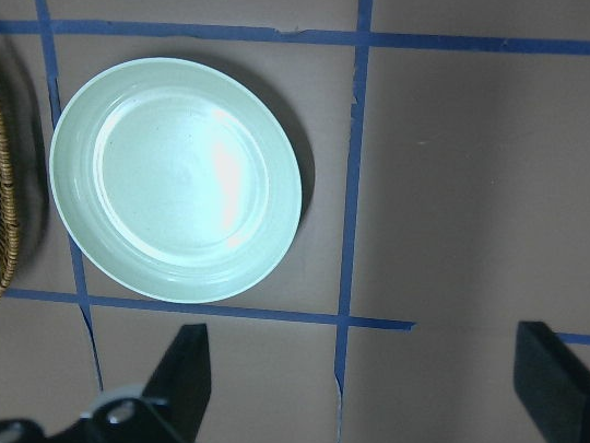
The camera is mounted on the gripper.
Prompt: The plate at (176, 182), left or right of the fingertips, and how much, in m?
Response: left: 0.137 m

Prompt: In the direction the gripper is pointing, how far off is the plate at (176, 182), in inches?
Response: approx. 10.2 in

